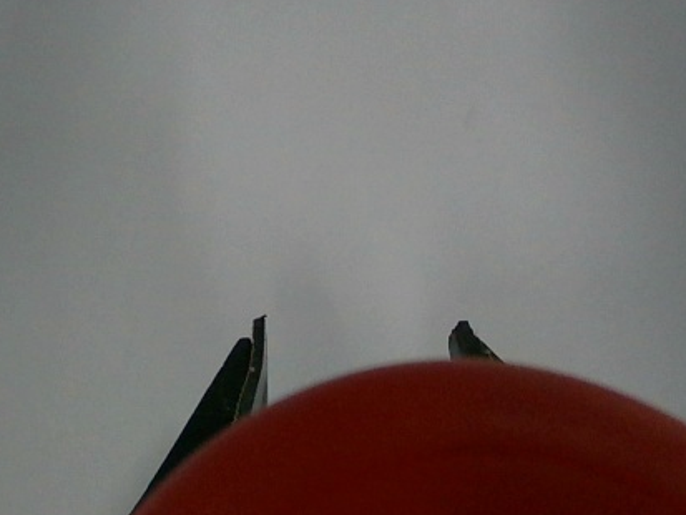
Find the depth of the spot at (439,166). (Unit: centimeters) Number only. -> 17.1
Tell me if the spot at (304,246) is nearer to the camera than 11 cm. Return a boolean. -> false
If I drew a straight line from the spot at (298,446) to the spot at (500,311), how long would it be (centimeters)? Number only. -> 9.4
